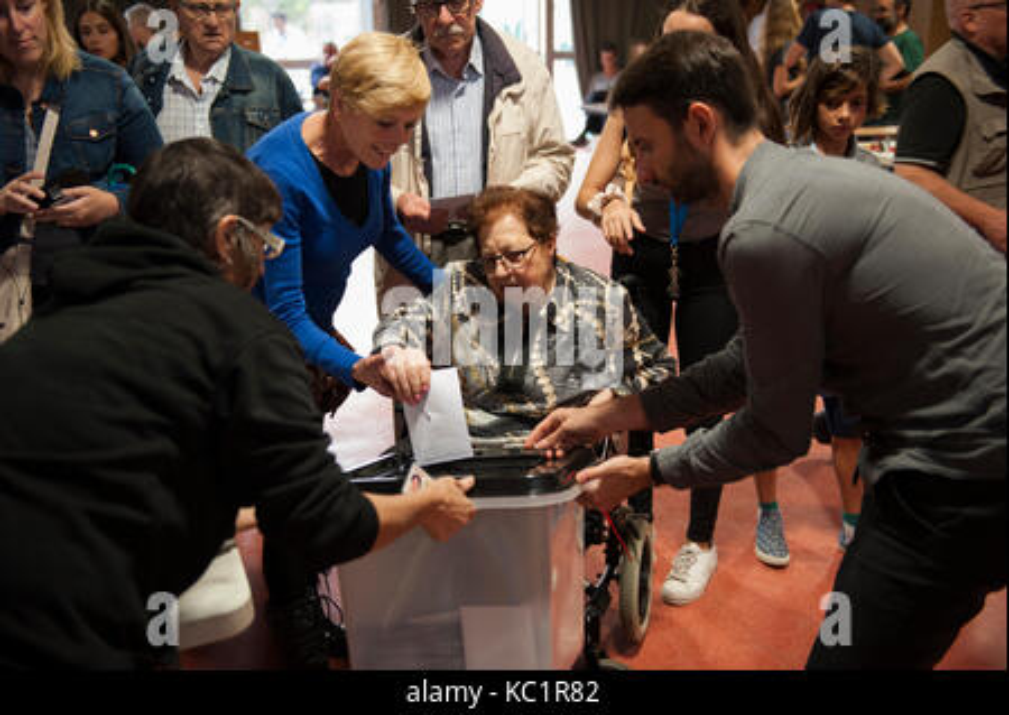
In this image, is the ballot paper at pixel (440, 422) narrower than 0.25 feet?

no

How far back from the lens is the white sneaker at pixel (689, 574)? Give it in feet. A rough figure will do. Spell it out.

twelve feet

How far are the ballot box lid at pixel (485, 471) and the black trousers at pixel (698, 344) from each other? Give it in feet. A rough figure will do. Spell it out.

four feet

